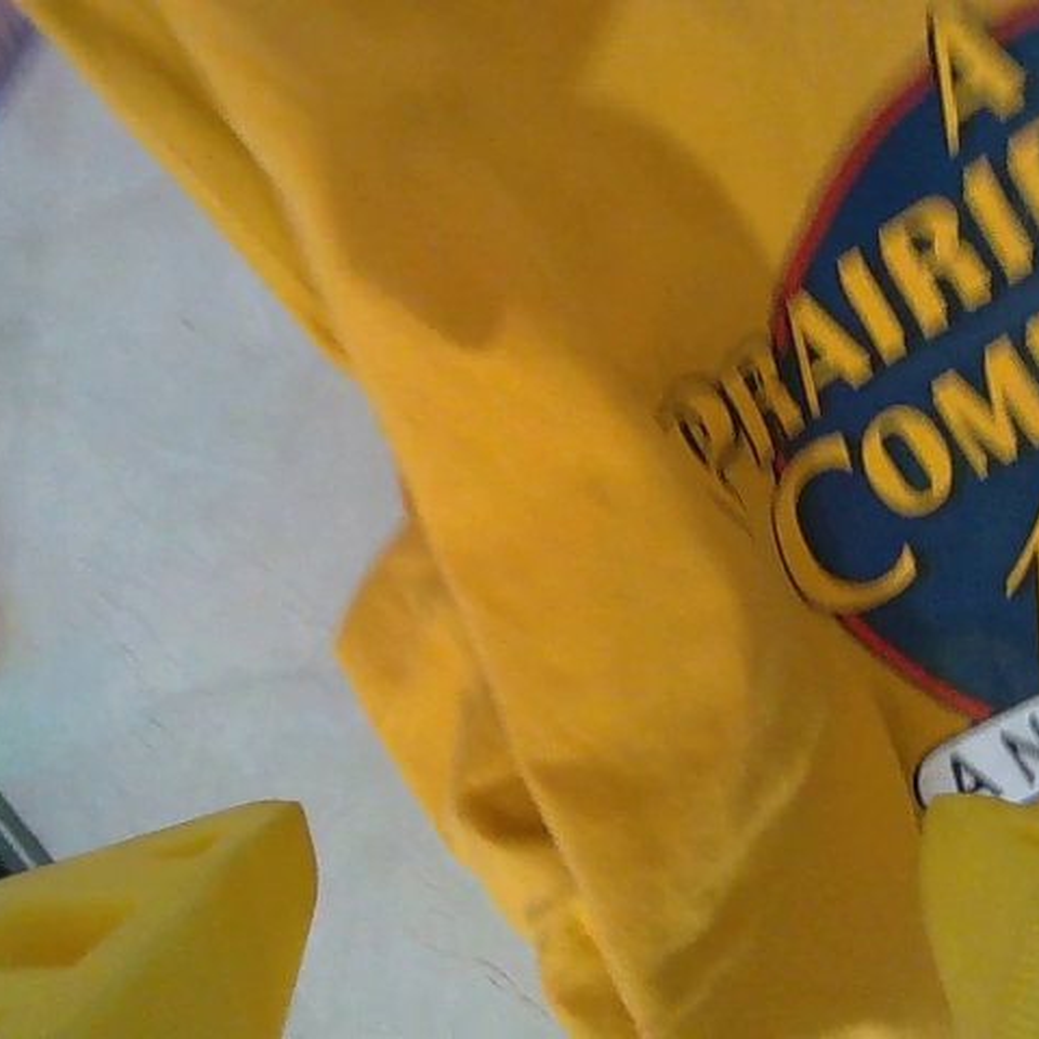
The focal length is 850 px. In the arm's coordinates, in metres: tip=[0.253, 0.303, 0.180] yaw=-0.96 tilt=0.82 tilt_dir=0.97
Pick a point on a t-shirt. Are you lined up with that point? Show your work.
T-shirt: at (823, 356)
Where the gripper would land, going straight down: (746, 819)
Offset right in the image: about 0.019 m
Offset up in the image: about 0.097 m
Image right, in the arm's axes = (cos(yaw), sin(yaw)) = (cos(-0.96), sin(-0.96)) = (0.574, -0.819)
Image up, in the arm's axes = (-sin(yaw), cos(yaw)) = (0.819, 0.574)
Move = offset right * image right + offset up * image up = 0.019 * (0.574, -0.819) + 0.097 * (0.819, 0.574) = (0.090, 0.040) m
Goal = tip + move = (0.253, 0.303) + (0.090, 0.040) = (0.343, 0.343) m
Distance to move = sqrt(0.090^2 + 0.040^2) = 0.098 m
Lined up (within 0.02 m)? 0.098 >= 0.02, so no
